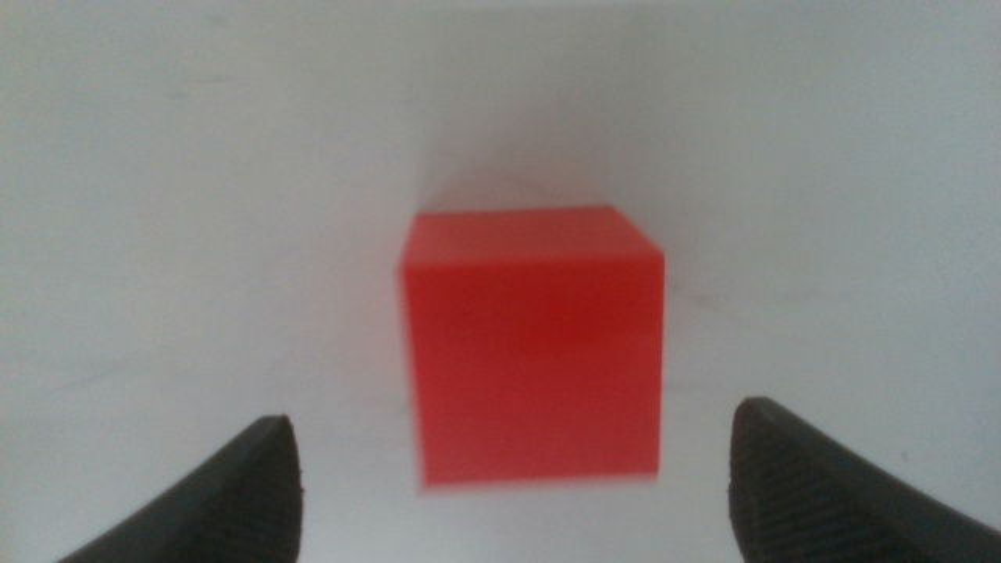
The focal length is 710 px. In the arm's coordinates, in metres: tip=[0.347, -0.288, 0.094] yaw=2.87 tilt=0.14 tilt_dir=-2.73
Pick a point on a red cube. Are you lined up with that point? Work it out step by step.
Red cube: at (534, 283)
Where the gripper would land: (509, 411)
Error right in the image: about 0.005 m
Error up in the image: about 0.025 m
Image right, in the arm's axes = (cos(yaw), sin(yaw)) = (cos(2.87), sin(2.87)) = (-0.963, 0.268)
Image up, in the arm's axes = (-sin(yaw), cos(yaw)) = (-0.268, -0.963)
Move = error right * image right + error up * image up = 0.005 * (-0.963, 0.268) + 0.025 * (-0.268, -0.963) = (-0.012, -0.023) m
Target = tip + move = (0.347, -0.288) + (-0.012, -0.023) = (0.335, -0.311) m
Distance to move = sqrt((-0.012)^2 + (-0.023)^2) = 0.026 m
Lined up (within 0.02 m)? 0.026 >= 0.02, so no
